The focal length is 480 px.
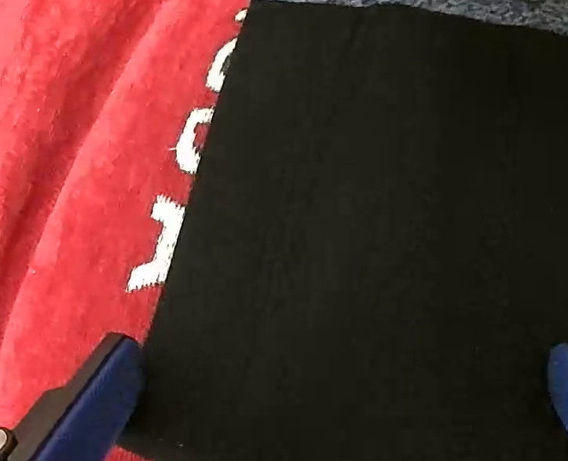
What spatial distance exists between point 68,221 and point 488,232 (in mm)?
138

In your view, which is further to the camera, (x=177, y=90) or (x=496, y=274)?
(x=177, y=90)

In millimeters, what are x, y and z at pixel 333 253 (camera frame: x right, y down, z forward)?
(13, 6, 127)

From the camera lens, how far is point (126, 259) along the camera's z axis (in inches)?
5.90

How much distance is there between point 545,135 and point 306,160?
0.072 m

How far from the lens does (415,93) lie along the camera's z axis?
0.455 ft

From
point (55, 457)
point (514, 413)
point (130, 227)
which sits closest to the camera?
point (55, 457)

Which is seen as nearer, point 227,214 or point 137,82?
point 227,214

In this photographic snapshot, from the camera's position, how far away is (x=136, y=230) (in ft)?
0.502

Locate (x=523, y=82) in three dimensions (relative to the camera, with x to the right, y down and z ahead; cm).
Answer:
(7.4, -4.6, 13.5)

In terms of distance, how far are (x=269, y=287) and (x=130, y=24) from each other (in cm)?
14.8

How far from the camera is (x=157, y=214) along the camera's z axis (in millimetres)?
152

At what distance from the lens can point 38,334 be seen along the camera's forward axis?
0.151 meters

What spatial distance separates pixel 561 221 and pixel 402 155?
0.049m

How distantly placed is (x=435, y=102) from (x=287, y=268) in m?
0.065

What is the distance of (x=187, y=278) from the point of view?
5.22 inches

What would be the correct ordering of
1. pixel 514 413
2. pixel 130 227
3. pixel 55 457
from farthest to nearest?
1. pixel 130 227
2. pixel 514 413
3. pixel 55 457

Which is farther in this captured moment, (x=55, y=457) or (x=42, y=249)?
(x=42, y=249)

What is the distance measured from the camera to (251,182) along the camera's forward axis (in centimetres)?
13.9

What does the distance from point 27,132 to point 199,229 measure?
0.102 m

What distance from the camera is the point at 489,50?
0.139m

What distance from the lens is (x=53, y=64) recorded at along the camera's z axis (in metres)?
0.190

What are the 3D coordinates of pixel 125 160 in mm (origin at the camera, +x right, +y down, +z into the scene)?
(-57, -24, 167)
